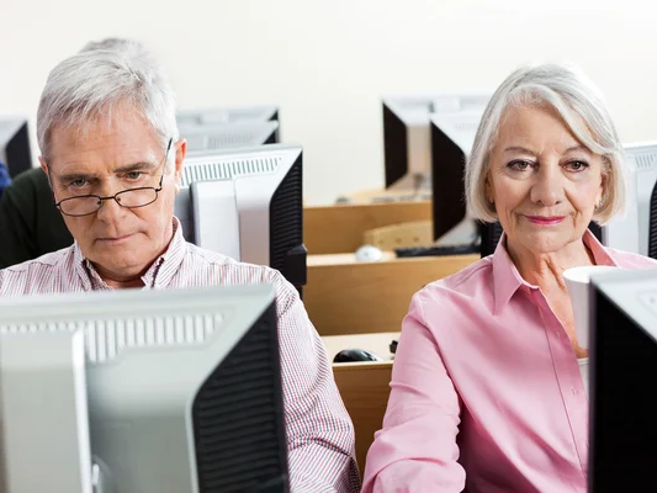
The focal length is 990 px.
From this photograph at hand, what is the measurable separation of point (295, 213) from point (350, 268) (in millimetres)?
764

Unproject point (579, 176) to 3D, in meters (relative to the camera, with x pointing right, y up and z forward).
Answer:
(0.38, 0.10, 1.49)

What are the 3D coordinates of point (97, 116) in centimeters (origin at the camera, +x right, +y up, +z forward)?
(-33, 19, 144)

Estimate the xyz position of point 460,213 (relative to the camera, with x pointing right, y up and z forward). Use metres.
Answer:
(0.39, 0.10, 2.92)

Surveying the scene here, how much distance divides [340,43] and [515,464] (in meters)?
4.63

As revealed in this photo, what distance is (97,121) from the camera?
1.44m

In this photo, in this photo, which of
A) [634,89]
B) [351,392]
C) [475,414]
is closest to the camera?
[475,414]

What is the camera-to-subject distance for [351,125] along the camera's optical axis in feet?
19.1

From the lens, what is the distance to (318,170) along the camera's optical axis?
19.4 feet

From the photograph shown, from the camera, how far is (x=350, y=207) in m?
3.75

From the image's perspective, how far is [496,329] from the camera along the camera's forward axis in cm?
142

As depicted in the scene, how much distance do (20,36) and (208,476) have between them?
5.35 metres

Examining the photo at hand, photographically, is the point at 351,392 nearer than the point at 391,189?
Yes

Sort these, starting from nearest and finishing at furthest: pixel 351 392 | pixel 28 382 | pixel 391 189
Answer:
1. pixel 28 382
2. pixel 351 392
3. pixel 391 189

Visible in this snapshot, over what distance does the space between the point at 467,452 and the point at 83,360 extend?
2.44ft

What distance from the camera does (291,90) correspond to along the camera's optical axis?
19.0 feet

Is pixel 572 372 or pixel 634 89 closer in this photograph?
pixel 572 372

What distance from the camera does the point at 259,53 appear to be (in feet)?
18.8

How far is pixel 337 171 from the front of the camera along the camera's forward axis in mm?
5922

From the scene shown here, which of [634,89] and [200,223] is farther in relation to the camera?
[634,89]

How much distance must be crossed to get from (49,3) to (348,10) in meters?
1.71

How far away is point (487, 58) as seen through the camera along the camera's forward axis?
5.68 meters

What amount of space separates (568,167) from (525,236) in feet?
0.40
